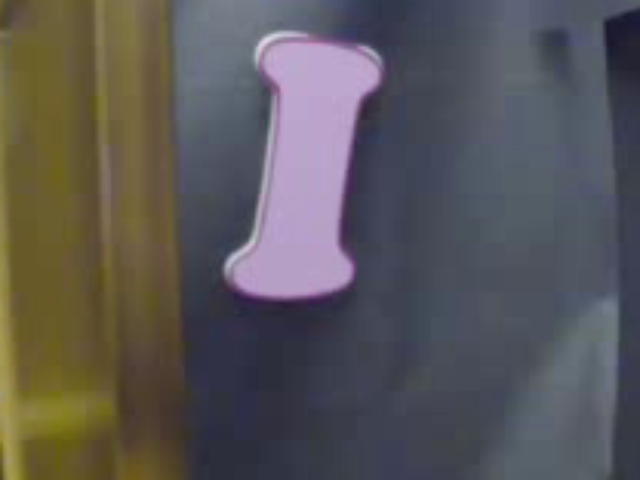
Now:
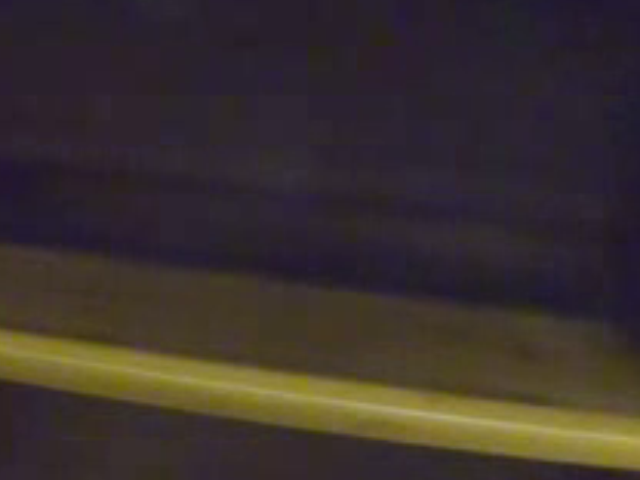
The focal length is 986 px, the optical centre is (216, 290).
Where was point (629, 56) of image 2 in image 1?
hidden
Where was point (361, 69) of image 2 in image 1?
out of view
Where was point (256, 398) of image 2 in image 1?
out of view
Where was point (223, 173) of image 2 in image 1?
out of view
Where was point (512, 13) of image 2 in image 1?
out of view
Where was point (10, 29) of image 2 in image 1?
out of view
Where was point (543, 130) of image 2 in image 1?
out of view
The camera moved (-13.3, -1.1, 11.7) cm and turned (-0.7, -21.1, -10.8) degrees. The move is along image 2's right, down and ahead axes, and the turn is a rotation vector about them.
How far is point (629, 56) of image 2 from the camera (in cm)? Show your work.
In image 1: hidden, so can't triangulate
Depth by eye: about 58.1 cm
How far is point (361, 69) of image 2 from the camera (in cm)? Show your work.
In image 1: out of view, so can't triangulate
Depth by eye: about 61.7 cm
